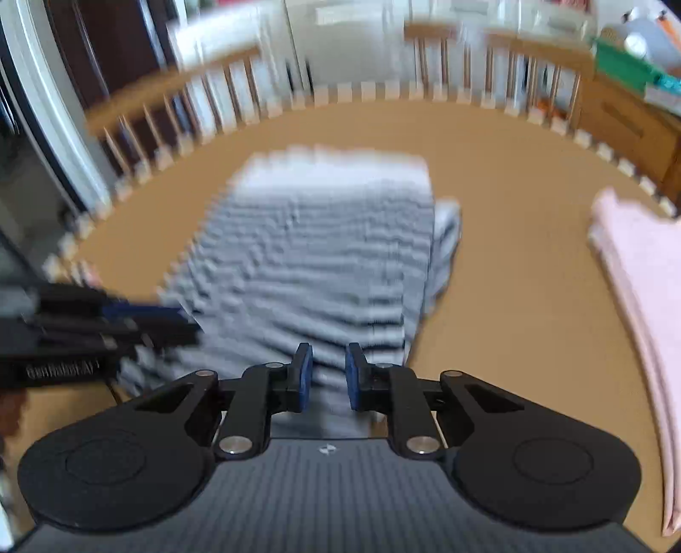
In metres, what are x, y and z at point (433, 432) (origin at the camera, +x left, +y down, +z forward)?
(-0.021, 0.032, 0.060)

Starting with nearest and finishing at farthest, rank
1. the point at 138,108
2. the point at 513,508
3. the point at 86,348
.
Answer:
the point at 513,508 < the point at 86,348 < the point at 138,108

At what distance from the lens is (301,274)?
0.776 ft

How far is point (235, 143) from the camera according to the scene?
46.0cm

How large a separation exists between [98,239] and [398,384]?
479 mm

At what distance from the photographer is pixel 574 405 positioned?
15.3 centimetres

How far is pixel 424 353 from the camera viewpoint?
200 millimetres

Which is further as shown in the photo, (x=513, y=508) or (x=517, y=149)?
(x=517, y=149)

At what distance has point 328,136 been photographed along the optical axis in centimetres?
41.5

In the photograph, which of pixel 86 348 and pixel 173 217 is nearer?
pixel 86 348

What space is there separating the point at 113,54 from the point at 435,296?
1.94m

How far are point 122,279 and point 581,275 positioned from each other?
1.511 ft

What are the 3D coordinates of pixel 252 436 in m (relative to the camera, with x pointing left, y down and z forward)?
(0.017, 0.032, 0.059)

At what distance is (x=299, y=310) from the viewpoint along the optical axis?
8.44 inches

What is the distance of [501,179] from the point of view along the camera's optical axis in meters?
0.30

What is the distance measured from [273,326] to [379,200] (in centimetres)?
15.4

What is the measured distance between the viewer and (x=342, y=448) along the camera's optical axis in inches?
2.20

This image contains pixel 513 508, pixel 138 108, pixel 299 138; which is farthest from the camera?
pixel 138 108

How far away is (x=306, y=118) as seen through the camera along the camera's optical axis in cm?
47.2

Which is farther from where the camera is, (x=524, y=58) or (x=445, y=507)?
(x=524, y=58)

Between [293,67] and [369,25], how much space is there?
1.011 feet

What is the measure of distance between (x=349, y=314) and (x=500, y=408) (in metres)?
0.14

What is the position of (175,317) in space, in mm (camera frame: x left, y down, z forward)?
(98, 22, 180)
